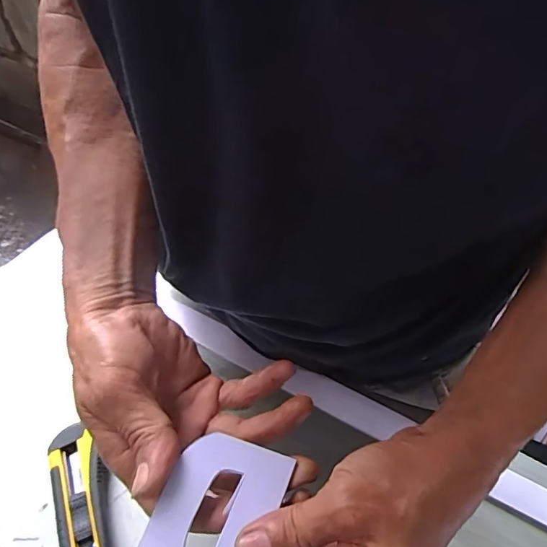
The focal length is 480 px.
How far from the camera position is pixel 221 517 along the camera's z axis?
0.237m

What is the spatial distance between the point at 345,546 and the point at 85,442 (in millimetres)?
237

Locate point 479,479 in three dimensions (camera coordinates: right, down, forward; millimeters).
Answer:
(94, 94, 206)

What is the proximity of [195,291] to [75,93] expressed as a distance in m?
0.147

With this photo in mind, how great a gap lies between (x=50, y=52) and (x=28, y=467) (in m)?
0.299

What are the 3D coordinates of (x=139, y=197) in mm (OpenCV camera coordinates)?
(-87, -49, 332)

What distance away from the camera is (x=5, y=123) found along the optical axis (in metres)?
1.850

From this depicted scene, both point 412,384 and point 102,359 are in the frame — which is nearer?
point 102,359

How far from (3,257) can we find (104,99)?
1.387m

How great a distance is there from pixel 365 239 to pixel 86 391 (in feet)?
0.552

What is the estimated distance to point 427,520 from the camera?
196 mm

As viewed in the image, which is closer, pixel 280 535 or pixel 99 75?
pixel 280 535

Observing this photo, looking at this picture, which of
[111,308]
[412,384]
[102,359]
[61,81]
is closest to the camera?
[102,359]

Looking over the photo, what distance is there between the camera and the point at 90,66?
336 millimetres

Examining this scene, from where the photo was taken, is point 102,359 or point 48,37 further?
point 48,37

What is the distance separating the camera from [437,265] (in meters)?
0.258

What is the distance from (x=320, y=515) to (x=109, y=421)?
118mm

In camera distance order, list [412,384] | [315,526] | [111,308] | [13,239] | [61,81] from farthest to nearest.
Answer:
[13,239]
[412,384]
[61,81]
[111,308]
[315,526]

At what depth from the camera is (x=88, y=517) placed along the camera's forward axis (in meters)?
0.331

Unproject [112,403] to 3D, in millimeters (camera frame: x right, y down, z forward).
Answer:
(-81, 67, 249)

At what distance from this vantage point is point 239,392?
0.951ft

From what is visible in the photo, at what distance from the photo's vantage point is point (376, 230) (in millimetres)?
261

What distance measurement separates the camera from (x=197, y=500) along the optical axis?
0.769 ft
